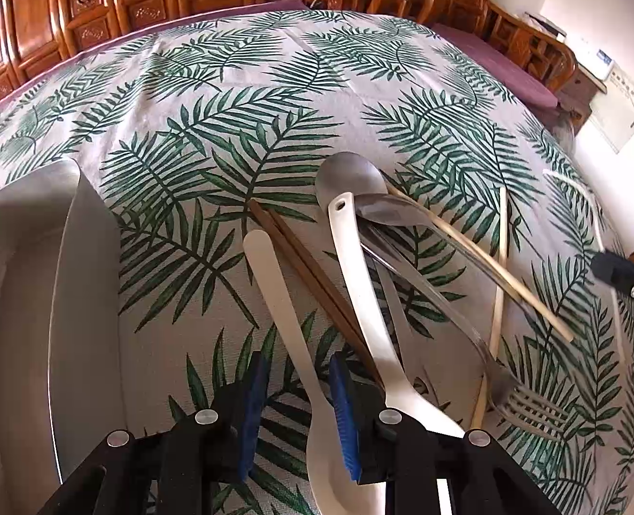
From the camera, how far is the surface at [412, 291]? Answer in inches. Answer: approx. 5.9 in
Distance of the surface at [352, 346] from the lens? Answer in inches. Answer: approx. 5.2 in
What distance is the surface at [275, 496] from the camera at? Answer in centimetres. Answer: approx. 9.6 cm
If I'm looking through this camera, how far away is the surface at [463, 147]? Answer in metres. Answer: approx. 0.224 m
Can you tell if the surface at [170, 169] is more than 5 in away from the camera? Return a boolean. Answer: true
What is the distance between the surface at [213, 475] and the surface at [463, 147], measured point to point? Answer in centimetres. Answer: approx. 27.3 cm
